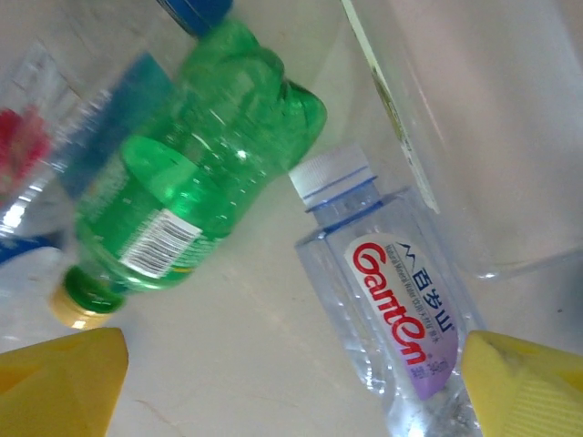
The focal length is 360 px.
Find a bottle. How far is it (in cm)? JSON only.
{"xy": [235, 125], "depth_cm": 13.3}
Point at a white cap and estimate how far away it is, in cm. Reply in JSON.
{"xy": [334, 172], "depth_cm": 13.6}
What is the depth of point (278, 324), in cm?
19.4
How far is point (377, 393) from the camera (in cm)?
13.7
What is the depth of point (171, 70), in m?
0.141
